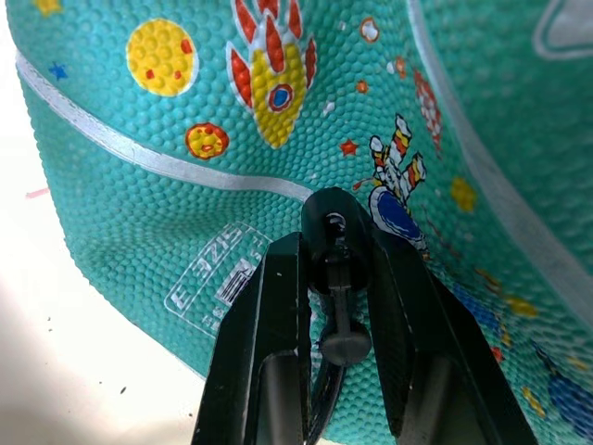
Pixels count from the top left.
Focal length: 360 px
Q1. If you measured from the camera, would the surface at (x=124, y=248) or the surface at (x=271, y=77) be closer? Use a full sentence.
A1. Comparing how far the surface at (x=124, y=248) and the surface at (x=271, y=77) are from the camera, the nearer is the surface at (x=271, y=77).

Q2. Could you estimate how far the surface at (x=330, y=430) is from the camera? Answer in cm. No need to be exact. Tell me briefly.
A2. From the lens, the surface at (x=330, y=430) is about 10cm away.

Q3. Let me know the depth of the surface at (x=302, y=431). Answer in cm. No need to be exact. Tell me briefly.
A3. The depth of the surface at (x=302, y=431) is 7cm.

